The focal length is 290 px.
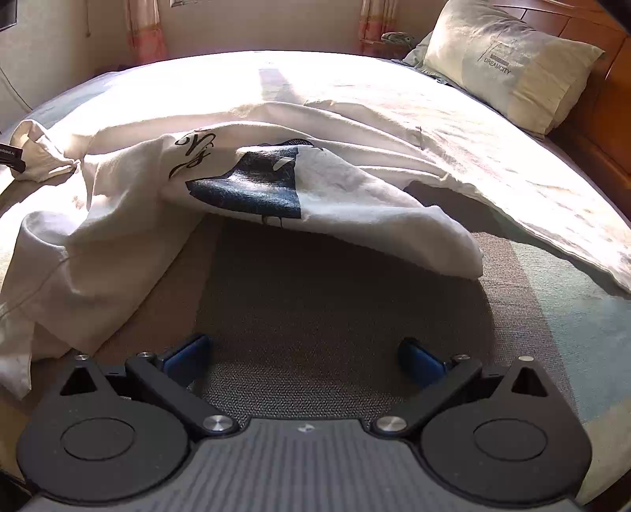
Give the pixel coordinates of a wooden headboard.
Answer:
(592, 117)

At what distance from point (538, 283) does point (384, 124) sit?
0.801 ft

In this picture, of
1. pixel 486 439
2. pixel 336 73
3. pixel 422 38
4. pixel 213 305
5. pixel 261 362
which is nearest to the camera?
pixel 486 439

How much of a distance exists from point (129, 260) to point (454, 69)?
100.6cm

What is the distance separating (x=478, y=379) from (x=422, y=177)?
19.1 cm

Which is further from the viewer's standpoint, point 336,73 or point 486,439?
point 336,73

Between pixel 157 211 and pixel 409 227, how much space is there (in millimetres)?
147

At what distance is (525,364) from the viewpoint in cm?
7.1

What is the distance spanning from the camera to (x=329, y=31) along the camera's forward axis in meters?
1.699

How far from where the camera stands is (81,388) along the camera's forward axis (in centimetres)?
6.5

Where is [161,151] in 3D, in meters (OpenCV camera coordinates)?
(-0.090, -0.075, 0.157)

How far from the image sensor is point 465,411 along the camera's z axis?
5.5cm

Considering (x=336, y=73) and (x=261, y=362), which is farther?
(x=336, y=73)

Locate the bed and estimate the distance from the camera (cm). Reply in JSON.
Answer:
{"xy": [315, 307], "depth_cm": 16.3}

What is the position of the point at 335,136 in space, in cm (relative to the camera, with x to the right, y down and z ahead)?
(3.2, -14.0, 28.3)

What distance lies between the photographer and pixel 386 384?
0.439ft

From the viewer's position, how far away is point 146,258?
162 mm

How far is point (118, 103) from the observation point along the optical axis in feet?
1.545

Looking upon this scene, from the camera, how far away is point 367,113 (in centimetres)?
32.0
